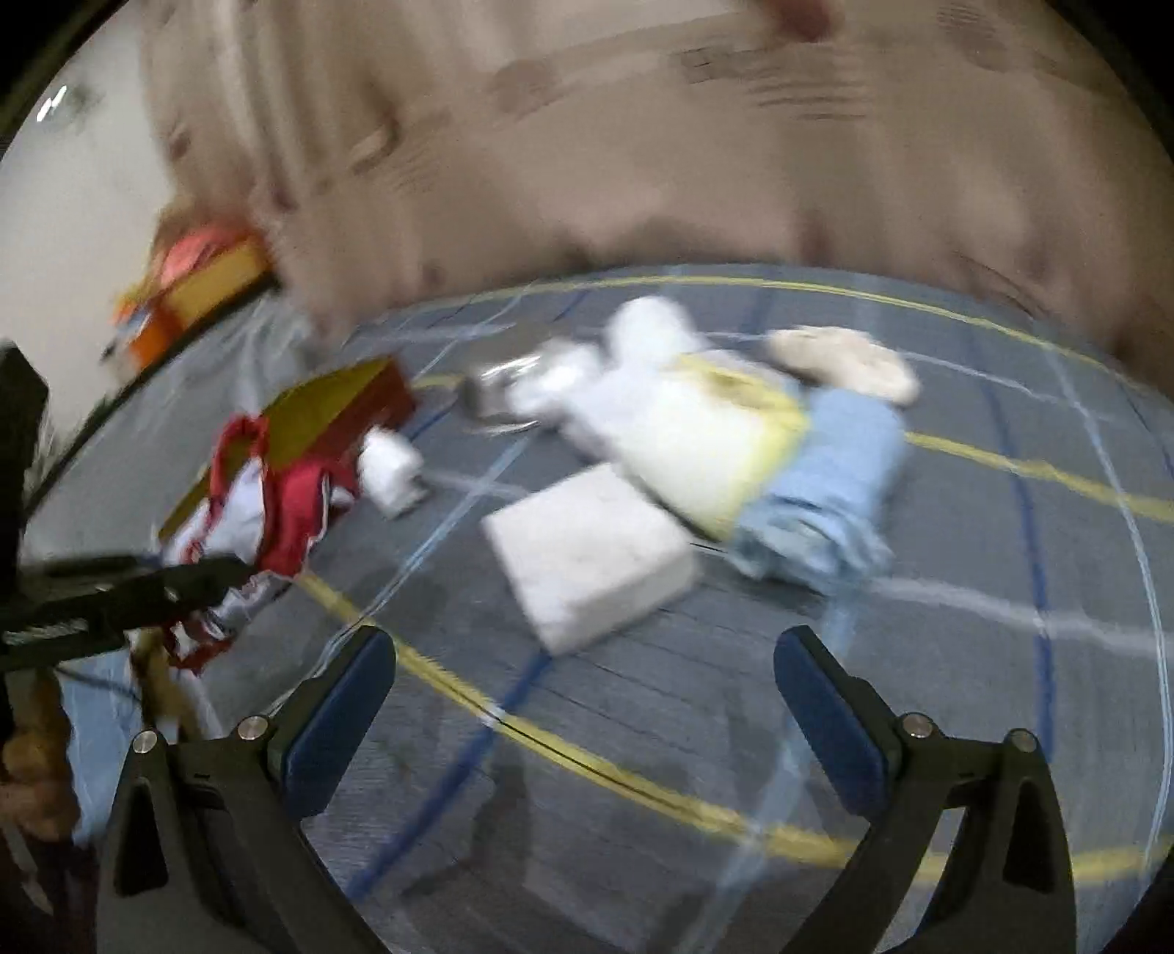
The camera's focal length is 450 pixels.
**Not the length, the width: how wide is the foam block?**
around 7.4 centimetres

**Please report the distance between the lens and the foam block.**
around 18.4 centimetres

